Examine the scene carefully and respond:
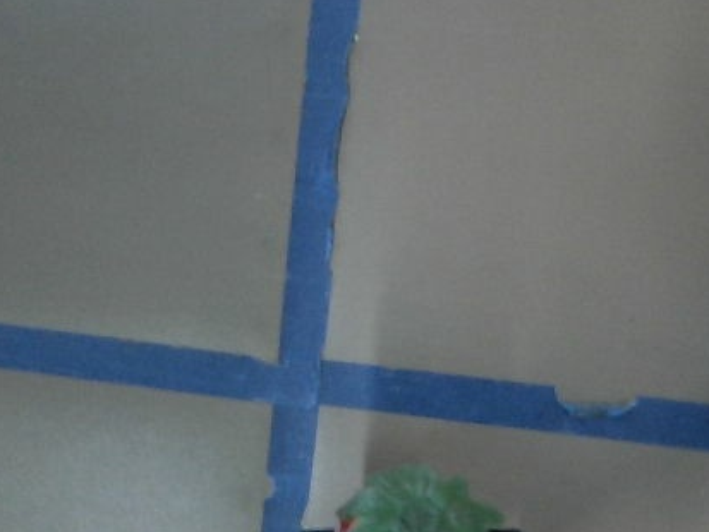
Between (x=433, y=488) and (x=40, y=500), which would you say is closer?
(x=433, y=488)

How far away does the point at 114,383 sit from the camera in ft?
0.567

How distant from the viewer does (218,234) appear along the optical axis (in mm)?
169

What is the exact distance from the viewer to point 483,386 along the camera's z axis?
0.166 m

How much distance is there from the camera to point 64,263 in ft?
0.565

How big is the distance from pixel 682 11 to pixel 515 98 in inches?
1.41

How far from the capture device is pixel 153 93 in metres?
0.168

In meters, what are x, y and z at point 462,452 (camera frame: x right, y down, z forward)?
(0.023, 0.039, 0.168)

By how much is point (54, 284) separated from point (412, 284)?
0.255ft

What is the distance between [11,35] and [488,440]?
0.434ft

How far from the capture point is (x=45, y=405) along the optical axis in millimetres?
175

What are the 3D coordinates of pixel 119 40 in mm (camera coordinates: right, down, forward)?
(-49, -47, 168)

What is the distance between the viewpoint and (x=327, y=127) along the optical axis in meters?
0.166

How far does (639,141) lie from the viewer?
0.160 meters

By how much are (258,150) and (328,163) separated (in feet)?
0.049

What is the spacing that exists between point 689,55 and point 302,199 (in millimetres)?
82

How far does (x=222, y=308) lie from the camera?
170 millimetres

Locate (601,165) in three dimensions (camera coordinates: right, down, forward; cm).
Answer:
(5.0, -2.0, 16.1)

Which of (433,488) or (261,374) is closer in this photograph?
(433,488)
